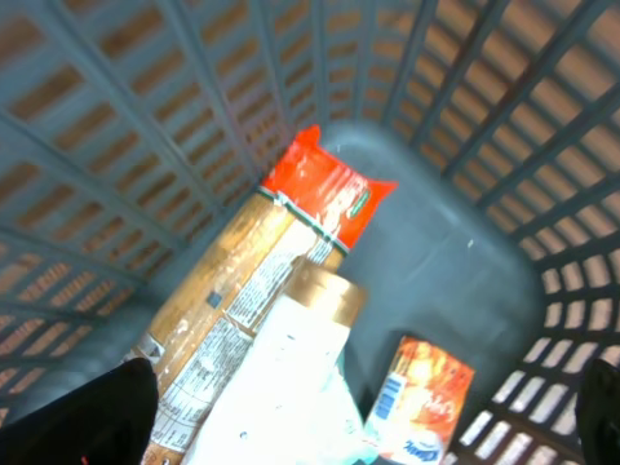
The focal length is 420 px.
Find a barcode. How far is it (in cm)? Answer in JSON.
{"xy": [390, 392], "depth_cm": 27.0}
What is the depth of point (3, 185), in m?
0.154
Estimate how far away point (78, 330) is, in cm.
26.9
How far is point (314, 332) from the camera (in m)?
0.242
